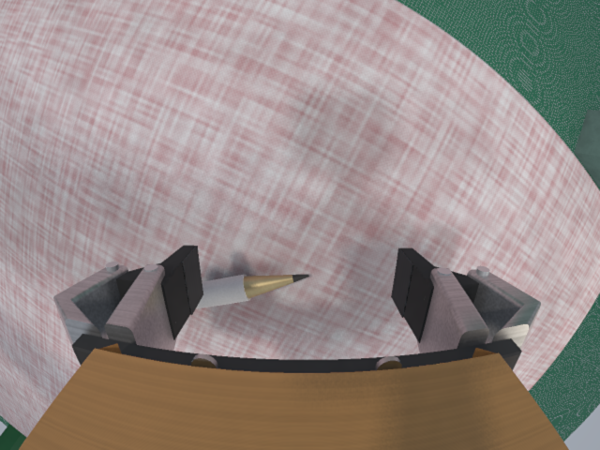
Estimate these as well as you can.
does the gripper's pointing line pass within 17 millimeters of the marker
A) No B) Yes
A) No
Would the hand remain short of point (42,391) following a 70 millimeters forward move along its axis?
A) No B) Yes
A) No
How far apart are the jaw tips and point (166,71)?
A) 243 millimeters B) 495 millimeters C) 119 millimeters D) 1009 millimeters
C) 119 millimeters
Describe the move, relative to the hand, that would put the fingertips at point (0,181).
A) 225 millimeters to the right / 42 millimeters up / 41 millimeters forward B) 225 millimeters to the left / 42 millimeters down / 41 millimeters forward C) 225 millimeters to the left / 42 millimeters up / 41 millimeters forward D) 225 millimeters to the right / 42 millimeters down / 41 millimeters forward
C) 225 millimeters to the left / 42 millimeters up / 41 millimeters forward
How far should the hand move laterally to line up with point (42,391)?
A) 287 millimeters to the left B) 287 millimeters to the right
A) 287 millimeters to the left
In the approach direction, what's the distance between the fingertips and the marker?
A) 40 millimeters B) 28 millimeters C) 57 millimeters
B) 28 millimeters
